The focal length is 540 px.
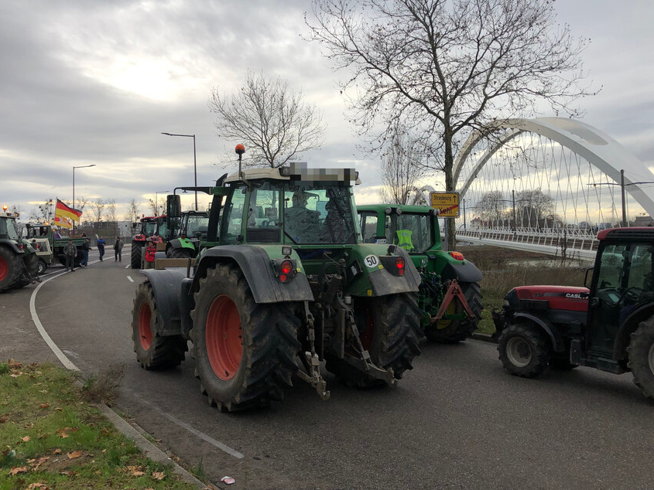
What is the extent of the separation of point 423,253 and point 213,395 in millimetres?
5089

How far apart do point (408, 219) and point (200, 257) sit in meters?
4.47

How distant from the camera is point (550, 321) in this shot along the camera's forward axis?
22.0ft

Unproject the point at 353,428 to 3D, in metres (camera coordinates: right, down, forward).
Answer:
(0.24, 1.70, 4.95)

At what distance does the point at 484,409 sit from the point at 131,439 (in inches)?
133

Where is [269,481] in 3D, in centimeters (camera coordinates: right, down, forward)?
(-41, 170, 388)

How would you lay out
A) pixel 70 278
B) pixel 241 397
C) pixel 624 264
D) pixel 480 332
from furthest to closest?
pixel 70 278 > pixel 480 332 > pixel 624 264 > pixel 241 397

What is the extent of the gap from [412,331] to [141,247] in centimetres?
2430

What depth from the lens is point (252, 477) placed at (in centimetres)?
394

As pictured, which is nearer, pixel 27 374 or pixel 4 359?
pixel 27 374

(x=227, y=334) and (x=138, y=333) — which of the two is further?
(x=138, y=333)

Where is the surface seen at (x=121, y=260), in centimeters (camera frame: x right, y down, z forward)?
(-1403, 109, 3699)

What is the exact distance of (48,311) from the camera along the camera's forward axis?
12800mm

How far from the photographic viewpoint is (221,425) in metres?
5.05

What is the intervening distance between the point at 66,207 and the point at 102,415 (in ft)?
94.8

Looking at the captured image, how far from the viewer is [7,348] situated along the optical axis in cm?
845

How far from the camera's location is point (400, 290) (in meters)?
5.59

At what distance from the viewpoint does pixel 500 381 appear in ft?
21.8

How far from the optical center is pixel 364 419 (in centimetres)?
520

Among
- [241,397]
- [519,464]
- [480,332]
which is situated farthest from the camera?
[480,332]

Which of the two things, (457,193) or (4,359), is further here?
(457,193)

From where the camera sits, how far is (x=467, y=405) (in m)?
5.63

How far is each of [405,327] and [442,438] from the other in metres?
1.27
